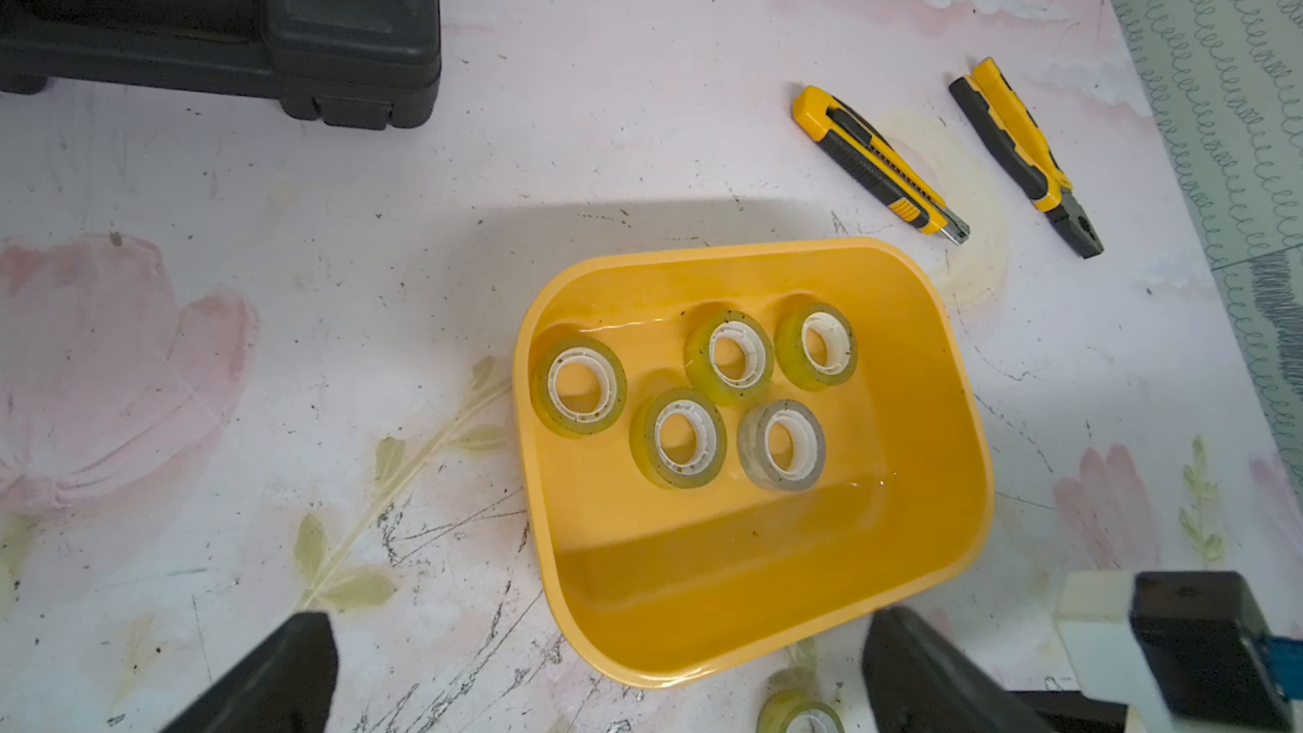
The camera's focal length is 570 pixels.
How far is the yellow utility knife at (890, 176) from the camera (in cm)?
40.7
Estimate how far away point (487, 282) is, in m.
0.296
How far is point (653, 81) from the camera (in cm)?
36.4
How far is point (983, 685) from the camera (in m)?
0.075
